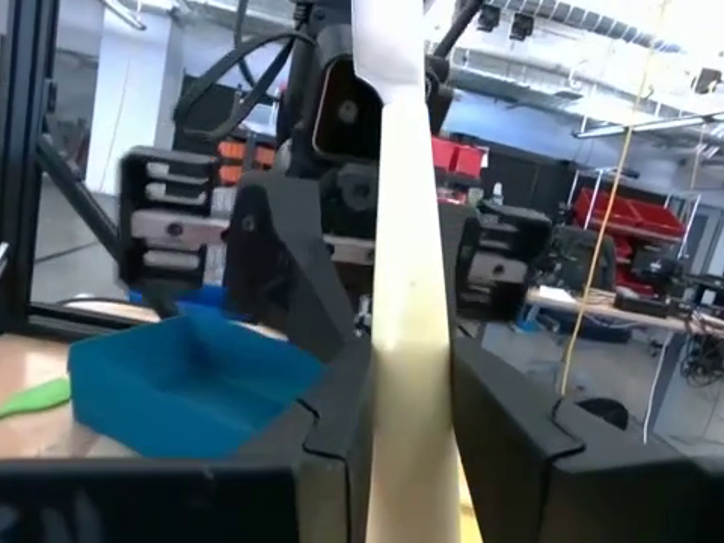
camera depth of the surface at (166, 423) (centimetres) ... 39
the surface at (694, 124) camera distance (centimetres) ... 477
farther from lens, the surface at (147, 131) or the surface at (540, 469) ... surface at (147, 131)
